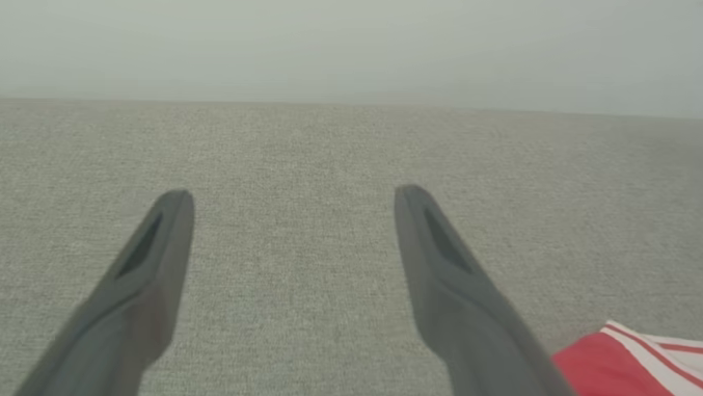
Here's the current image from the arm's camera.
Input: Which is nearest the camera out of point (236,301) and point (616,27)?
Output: point (236,301)
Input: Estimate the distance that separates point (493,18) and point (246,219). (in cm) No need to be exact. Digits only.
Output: 45
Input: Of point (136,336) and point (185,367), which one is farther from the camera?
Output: point (185,367)
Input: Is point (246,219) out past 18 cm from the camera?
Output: yep
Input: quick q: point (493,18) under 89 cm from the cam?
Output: yep
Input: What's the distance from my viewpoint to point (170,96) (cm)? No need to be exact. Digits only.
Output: 61
